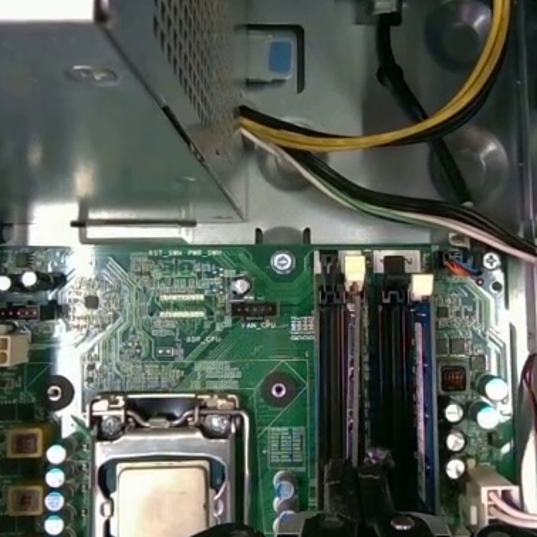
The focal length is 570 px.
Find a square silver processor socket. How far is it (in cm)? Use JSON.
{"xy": [158, 507], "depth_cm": 18.1}
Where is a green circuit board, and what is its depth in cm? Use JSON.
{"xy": [193, 290], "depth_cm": 19.3}
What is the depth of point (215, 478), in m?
0.184
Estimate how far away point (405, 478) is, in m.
0.177
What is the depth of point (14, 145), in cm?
9.9
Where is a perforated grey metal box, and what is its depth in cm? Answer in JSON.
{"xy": [10, 47], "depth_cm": 6.0}
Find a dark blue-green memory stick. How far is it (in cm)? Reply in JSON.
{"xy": [424, 375], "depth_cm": 17.4}
